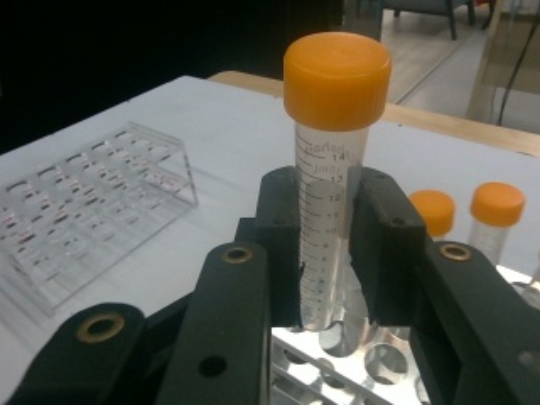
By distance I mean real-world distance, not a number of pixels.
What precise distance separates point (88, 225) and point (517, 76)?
1588 mm

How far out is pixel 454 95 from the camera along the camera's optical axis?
220.1cm

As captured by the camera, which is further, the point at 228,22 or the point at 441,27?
the point at 441,27

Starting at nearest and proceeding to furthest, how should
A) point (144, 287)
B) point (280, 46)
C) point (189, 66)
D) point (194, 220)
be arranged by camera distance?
point (144, 287)
point (194, 220)
point (189, 66)
point (280, 46)

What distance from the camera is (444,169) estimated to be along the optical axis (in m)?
0.390

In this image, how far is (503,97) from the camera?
136.8cm

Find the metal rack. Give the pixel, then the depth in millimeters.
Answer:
(338, 372), 157 millimeters

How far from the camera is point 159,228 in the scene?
0.346 metres

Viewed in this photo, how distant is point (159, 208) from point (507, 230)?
0.915 feet

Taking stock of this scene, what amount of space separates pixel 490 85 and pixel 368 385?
5.341 feet

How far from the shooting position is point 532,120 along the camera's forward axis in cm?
182.7

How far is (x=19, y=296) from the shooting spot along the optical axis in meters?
0.302

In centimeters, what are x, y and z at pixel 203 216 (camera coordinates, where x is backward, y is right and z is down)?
(-36.0, -6.3, 1.4)

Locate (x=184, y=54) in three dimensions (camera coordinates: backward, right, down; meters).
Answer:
(-1.153, -0.260, -0.456)

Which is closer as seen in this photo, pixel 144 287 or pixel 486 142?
pixel 144 287

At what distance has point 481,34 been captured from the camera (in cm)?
319.4

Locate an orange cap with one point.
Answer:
(336, 85)

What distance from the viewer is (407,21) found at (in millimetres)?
3695

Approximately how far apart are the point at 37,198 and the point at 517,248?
15.15 inches
